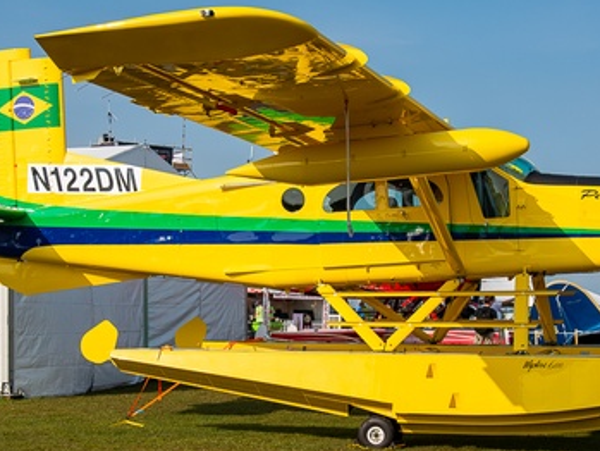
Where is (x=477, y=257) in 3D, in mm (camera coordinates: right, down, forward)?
(1876, 336, 10660)

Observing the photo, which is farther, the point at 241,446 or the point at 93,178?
the point at 93,178

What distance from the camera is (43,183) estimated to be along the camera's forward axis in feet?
41.4

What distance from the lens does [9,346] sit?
53.9 feet

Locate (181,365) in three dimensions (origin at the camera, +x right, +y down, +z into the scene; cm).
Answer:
(-131, 155, 1114)

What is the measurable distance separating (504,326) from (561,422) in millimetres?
1098

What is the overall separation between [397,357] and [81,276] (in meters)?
4.34

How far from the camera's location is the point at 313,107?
934cm

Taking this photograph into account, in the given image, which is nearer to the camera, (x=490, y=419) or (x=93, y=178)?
(x=490, y=419)

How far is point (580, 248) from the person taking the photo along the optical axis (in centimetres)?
1036

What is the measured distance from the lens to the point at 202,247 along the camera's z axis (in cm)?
1178

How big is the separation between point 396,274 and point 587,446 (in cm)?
272

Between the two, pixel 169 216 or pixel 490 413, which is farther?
pixel 169 216

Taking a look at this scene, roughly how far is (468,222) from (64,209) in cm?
491

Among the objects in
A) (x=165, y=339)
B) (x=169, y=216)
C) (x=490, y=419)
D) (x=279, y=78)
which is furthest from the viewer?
(x=165, y=339)

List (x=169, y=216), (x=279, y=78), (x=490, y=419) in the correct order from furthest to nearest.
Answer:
(x=169, y=216) > (x=490, y=419) > (x=279, y=78)

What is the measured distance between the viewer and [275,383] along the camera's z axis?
10.7m

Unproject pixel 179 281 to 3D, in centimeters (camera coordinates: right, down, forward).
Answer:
(-250, 116, 2106)

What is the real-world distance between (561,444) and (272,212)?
407 cm

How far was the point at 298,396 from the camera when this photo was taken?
10.8m

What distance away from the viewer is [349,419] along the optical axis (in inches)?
534

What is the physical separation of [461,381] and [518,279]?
1.29 meters

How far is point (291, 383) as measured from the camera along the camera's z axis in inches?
420
